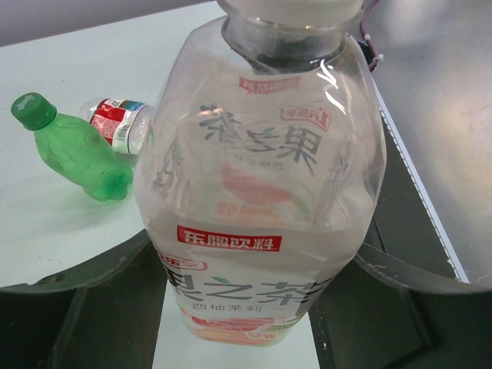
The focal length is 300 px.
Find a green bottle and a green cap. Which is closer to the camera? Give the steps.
Green bottle: pixel (72, 147), depth: about 30.0 cm
Green cap: pixel (31, 109), depth: about 26.5 cm
Comparison: 26.5 < 30.0
Answer: green cap
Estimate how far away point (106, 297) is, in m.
0.08
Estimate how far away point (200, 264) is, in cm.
9.2
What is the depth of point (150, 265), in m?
0.11
